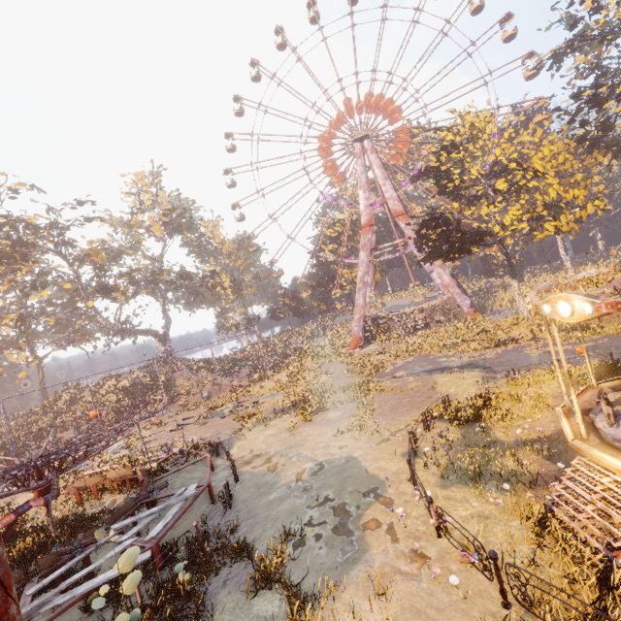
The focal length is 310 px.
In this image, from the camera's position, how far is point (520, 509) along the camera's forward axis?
25.3ft

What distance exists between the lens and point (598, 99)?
25.2 metres

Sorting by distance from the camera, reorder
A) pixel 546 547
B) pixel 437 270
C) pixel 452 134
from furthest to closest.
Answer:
pixel 437 270 → pixel 452 134 → pixel 546 547

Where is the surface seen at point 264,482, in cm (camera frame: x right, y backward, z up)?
(-191, -1284, -712)

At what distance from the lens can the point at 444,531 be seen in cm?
743

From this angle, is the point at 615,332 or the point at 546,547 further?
the point at 615,332

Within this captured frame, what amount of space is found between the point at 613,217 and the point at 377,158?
63042mm

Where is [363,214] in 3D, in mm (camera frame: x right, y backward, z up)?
(6935, -40719, 12534)

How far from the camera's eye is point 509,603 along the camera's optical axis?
230 inches

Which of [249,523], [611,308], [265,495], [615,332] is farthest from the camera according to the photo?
[615,332]

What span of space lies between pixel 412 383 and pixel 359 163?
32113 mm

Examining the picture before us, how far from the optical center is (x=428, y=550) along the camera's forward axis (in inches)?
295

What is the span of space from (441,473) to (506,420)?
14.0 ft

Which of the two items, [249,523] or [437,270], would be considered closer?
[249,523]

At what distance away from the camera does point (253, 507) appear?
11242mm

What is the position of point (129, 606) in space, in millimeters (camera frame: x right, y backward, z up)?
(-4717, -8094, -7727)

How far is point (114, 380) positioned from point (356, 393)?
3559 cm

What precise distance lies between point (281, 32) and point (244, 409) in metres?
51.6

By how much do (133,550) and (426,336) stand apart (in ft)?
115

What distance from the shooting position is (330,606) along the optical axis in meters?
6.72

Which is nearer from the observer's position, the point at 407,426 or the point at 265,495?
the point at 265,495

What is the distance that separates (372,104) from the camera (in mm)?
43594

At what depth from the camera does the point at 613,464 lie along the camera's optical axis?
6727 millimetres
